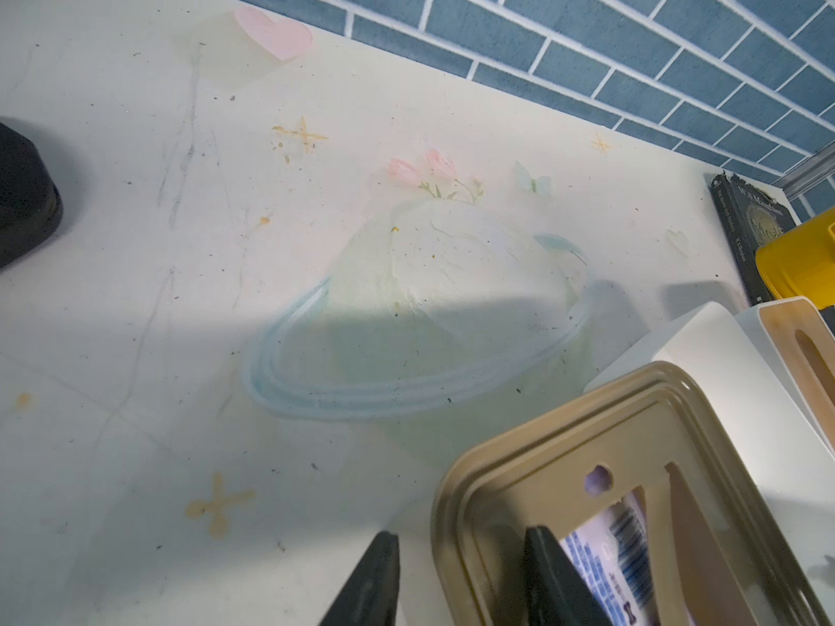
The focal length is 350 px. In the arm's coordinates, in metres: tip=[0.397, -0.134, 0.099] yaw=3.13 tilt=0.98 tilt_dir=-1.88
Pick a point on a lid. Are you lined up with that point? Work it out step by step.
Lid: at (642, 429)
Where the gripper would land if lowered vertically: (462, 534)
Error right in the picture ≈ 0.059 m
Error up in the picture ≈ 0.029 m
Picture right, in the arm's axes = (cos(yaw), sin(yaw)) = (cos(3.13), sin(3.13)) = (-1.000, 0.012)
Picture up, in the arm's axes = (-sin(yaw), cos(yaw)) = (-0.012, -1.000)
Move = error right × picture right + error up × picture up = 0.059 × (-1.000, 0.012) + 0.029 × (-0.012, -1.000) = (-0.059, -0.028) m
New position = tip + move = (0.397, -0.134) + (-0.059, -0.028) = (0.338, -0.162) m
Length of the move = √((-0.059)² + (-0.028)²) = 0.065 m
Lined up (within 0.02 m)? 0.065 ≥ 0.02, so no
